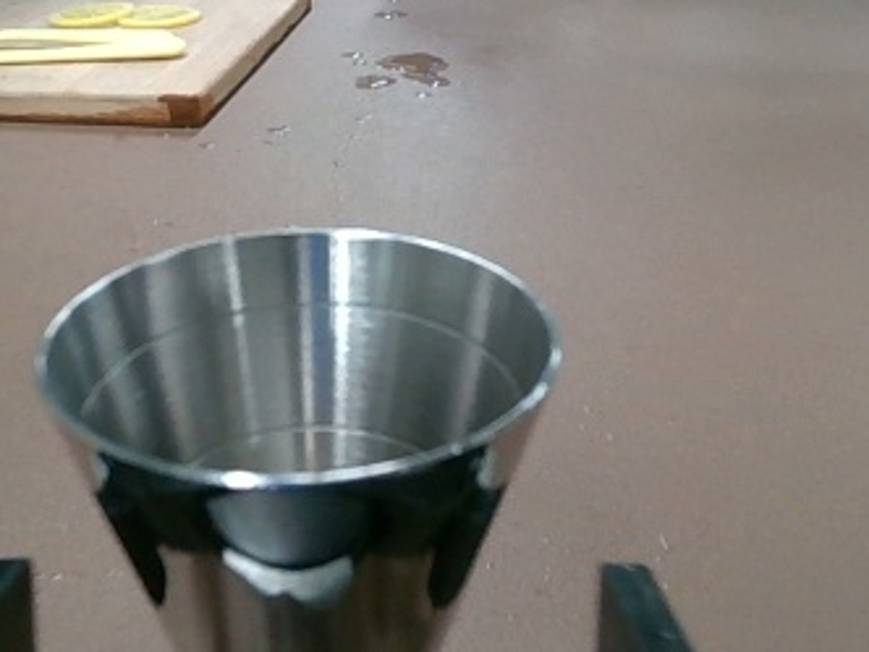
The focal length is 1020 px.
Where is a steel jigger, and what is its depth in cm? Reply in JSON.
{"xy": [297, 430], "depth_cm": 11.4}
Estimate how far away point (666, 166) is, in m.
0.479
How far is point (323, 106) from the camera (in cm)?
56.7
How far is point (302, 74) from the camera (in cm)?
62.7
